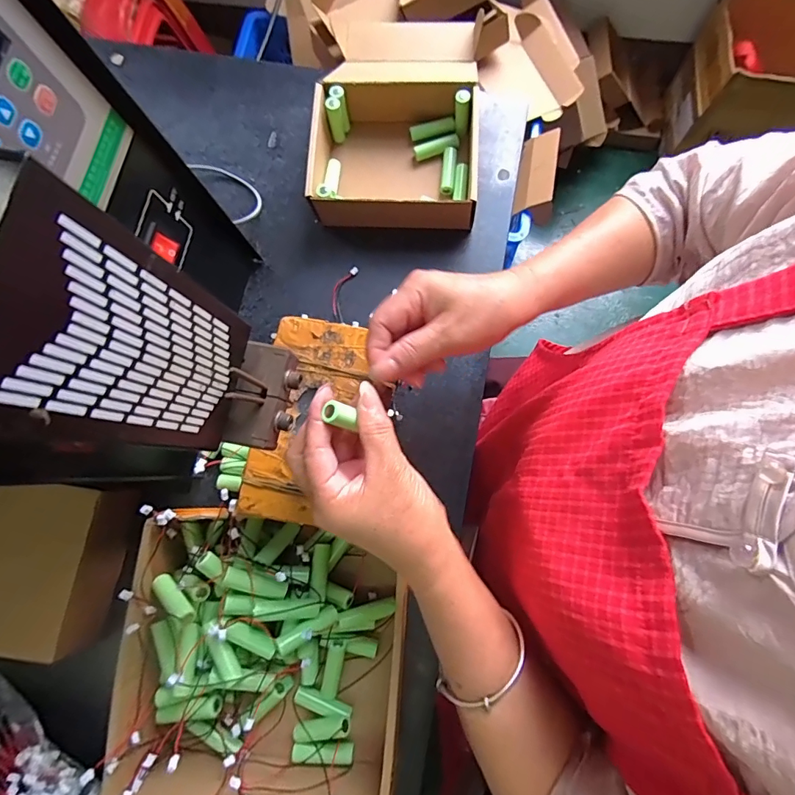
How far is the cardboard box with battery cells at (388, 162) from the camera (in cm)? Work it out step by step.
Opposite edges: (309, 146), (478, 146)
Actual size ≈ 17.4 cm
Apparent size = 478 − 309 = 169 px
Focal length ≈ 450 px
Distance from the camera = focal length × actual size ÷ apparent size = 450 × 17.4 ÷ 169 = 46.3 cm
